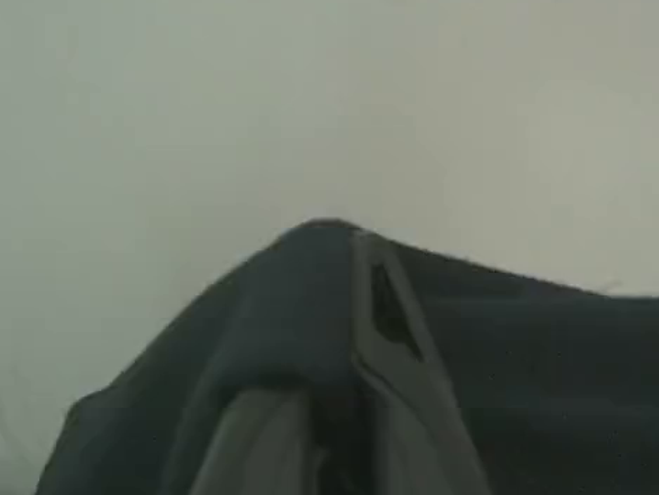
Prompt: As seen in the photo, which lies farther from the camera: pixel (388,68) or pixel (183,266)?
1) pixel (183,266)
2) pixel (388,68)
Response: 1) pixel (183,266)

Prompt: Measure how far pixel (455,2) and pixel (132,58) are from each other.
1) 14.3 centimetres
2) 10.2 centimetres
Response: 2) 10.2 centimetres

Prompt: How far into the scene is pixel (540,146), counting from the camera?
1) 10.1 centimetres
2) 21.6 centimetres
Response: 2) 21.6 centimetres

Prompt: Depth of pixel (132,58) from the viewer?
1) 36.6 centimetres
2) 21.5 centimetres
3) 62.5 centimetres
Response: 2) 21.5 centimetres

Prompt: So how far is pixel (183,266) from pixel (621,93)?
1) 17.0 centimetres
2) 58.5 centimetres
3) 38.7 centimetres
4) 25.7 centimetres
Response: 1) 17.0 centimetres

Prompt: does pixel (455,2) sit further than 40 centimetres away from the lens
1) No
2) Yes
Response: 1) No

